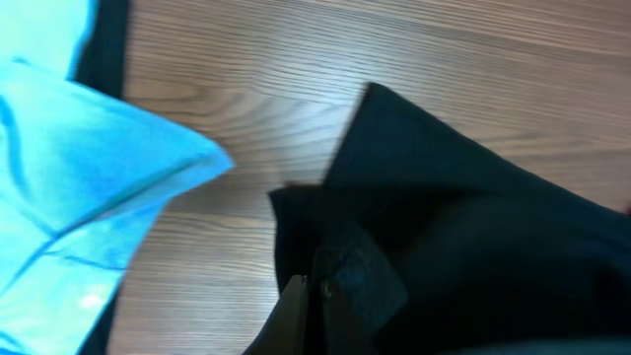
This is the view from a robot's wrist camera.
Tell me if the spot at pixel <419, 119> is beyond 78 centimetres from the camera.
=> no
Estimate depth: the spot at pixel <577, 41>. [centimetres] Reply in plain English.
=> The spot at pixel <577, 41> sits 35.0 centimetres from the camera.
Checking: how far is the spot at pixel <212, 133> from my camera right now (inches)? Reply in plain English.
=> Relative to the camera, the spot at pixel <212, 133> sits at a depth of 12.1 inches.
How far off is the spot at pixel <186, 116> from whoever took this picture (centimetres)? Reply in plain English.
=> Measured from the camera, the spot at pixel <186, 116> is 30.0 centimetres away.
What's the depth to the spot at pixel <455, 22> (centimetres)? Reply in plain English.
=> The distance between the lens and the spot at pixel <455, 22> is 32.4 centimetres.
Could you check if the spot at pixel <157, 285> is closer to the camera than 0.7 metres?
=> yes
